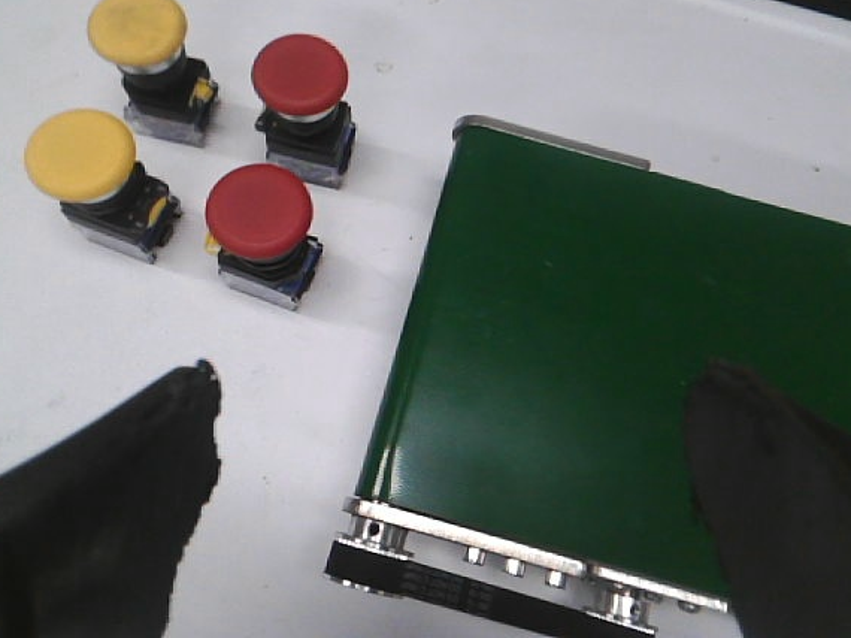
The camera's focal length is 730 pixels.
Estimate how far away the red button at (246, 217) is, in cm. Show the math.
Actual size ~ 3.7 cm
Edges: (212, 235), (305, 189)
Size in the image = sqrt((305 - 212)**2 + (235 - 189)**2) = 104 px
Distance = focal length * actual size / size in the image = 730 * 3.7 / 104 = 26.0 cm
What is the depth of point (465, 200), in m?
0.288
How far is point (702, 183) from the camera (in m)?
0.382
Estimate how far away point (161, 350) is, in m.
0.322
